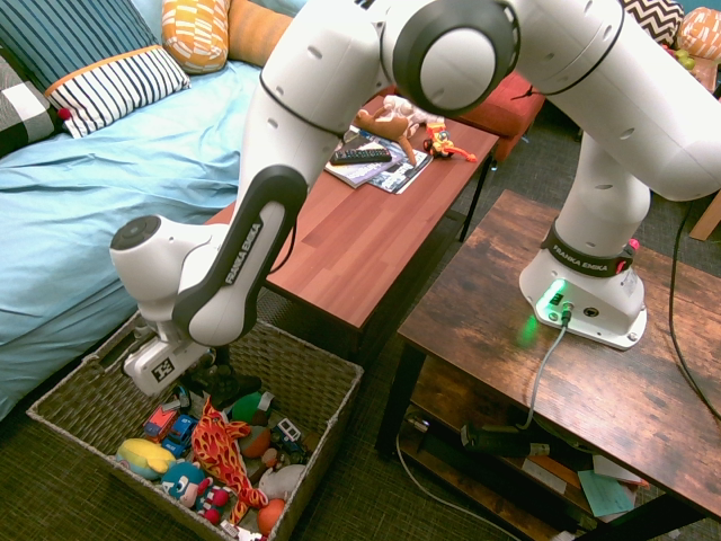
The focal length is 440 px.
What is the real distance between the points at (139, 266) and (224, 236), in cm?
11.3
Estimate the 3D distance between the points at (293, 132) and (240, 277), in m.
0.176
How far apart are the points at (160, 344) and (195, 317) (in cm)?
17.6
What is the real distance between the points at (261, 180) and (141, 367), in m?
0.356
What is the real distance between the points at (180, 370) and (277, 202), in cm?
37.1
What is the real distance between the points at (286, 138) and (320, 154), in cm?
4.4
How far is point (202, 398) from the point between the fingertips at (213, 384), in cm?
3.5
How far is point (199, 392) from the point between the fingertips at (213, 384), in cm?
4.1
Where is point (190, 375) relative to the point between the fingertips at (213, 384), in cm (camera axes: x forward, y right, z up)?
-7.2, -1.3, 3.3
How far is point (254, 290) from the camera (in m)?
0.530
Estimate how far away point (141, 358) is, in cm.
64.1
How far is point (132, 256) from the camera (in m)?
0.555
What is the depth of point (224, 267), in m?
0.505
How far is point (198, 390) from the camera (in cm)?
76.0
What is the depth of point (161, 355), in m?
0.657
